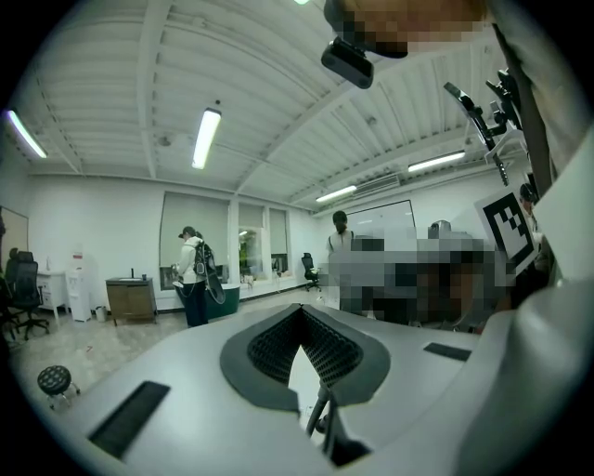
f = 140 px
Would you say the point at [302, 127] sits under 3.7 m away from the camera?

Yes

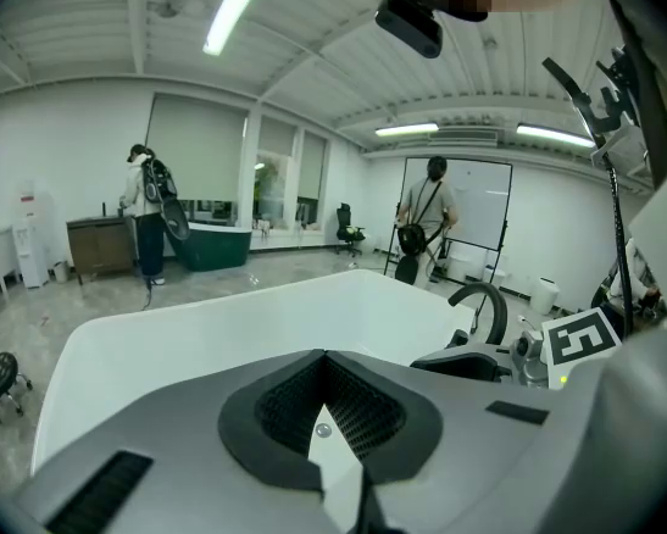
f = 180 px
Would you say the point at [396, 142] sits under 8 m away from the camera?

Yes

